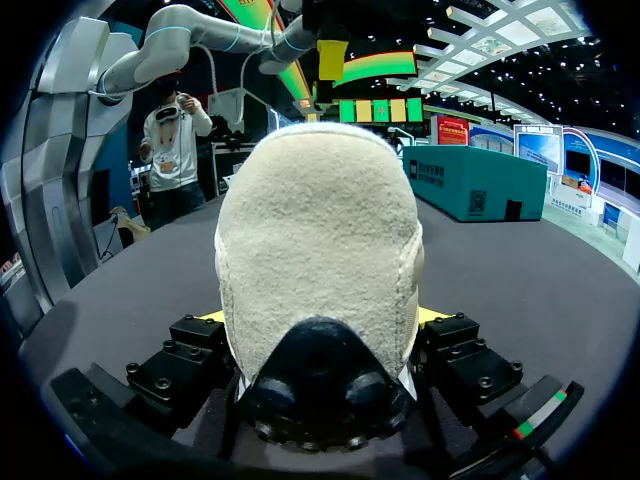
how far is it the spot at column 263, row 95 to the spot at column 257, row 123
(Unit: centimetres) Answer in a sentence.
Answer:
The spot at column 263, row 95 and the spot at column 257, row 123 are 84.2 cm apart.
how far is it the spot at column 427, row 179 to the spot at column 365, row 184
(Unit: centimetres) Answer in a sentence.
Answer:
The spot at column 427, row 179 and the spot at column 365, row 184 are 49.1 cm apart.
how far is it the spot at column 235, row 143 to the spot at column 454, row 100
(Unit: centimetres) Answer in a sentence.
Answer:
The spot at column 235, row 143 and the spot at column 454, row 100 are 686.2 cm apart.
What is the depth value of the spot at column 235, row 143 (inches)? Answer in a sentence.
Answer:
Along the camera's viewing axis, the spot at column 235, row 143 is 80.8 in out.
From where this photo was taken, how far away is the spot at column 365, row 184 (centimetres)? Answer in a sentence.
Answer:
The spot at column 365, row 184 appears at a camera distance of 5.0 cm.
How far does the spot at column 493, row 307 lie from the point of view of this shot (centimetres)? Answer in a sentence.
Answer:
The estimated depth of the spot at column 493, row 307 from the camera is 13.0 cm.
